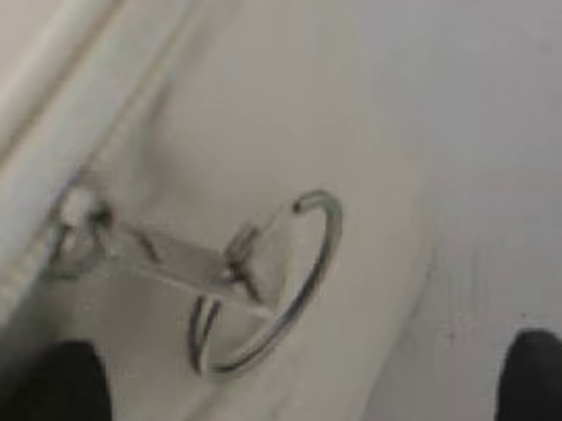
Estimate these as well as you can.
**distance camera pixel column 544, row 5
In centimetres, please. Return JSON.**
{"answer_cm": 25.7}

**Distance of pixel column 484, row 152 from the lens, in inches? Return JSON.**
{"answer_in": 9.9}

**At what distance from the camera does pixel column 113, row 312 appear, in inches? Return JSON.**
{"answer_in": 4.7}

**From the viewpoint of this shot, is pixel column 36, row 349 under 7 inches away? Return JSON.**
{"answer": true}

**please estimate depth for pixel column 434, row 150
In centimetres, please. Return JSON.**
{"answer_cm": 25.6}

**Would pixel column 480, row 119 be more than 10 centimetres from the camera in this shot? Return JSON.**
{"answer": true}

